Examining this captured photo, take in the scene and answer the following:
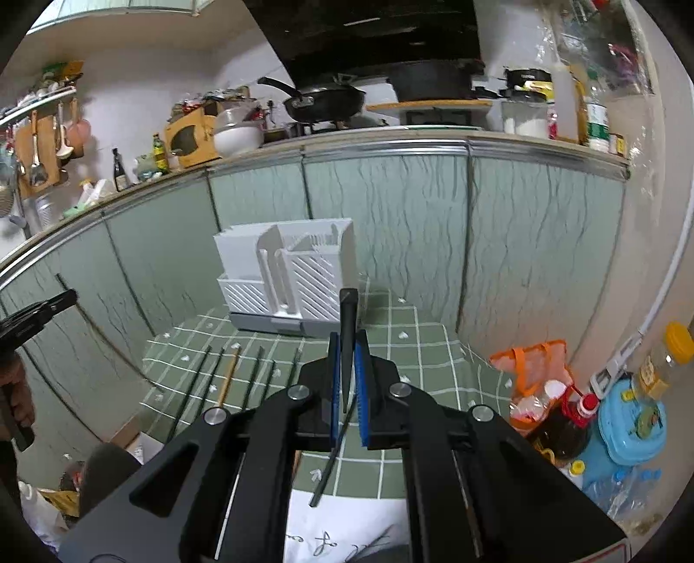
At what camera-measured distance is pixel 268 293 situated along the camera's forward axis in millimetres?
431

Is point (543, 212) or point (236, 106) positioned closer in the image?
point (543, 212)

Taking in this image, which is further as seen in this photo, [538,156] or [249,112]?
[249,112]

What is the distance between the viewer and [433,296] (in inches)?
28.90

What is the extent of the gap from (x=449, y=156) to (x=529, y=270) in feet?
1.140

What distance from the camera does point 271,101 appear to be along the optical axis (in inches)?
47.75

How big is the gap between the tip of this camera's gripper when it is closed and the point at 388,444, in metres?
0.064

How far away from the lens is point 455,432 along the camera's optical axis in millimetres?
65

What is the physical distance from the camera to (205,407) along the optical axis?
32.5 centimetres

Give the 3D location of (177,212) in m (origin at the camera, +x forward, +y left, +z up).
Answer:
(0.802, 0.601, 0.232)

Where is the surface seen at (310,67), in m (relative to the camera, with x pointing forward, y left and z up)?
(0.964, 0.162, 0.993)

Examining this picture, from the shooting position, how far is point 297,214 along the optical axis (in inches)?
31.46

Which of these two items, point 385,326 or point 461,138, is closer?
point 385,326

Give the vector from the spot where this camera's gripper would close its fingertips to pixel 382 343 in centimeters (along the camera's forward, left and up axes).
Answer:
(29.7, -6.1, -7.3)

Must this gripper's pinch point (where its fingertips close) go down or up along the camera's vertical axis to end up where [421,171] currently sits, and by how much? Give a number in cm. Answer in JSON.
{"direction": "up", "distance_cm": 29.1}

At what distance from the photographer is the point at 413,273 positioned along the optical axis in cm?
73.0

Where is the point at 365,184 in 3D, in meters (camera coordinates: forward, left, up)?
(0.666, -0.053, 0.242)

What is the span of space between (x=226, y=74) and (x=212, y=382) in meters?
1.782

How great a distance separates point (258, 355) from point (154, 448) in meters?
0.244

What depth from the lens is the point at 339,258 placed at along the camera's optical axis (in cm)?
36.3

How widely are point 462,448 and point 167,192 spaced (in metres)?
1.006

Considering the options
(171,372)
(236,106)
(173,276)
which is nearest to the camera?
(171,372)

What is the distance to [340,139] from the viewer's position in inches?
24.98

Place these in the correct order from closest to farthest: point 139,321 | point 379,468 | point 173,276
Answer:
point 379,468 → point 139,321 → point 173,276

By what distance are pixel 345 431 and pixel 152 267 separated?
82.3 centimetres

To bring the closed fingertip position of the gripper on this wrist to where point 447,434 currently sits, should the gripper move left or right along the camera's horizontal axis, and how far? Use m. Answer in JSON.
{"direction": "right", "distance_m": 0.027}

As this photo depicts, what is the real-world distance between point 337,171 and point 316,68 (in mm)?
769
